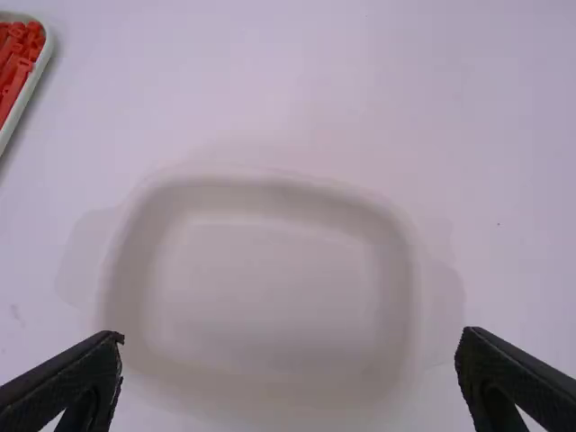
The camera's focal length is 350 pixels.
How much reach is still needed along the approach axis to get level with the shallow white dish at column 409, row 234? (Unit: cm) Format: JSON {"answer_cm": 12.4}
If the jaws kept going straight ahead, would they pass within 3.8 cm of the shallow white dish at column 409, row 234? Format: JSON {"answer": false}
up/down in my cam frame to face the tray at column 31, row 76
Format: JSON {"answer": "up"}
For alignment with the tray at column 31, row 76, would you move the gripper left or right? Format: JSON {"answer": "left"}
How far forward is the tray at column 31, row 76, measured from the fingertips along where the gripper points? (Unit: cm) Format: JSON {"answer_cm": 23.5}
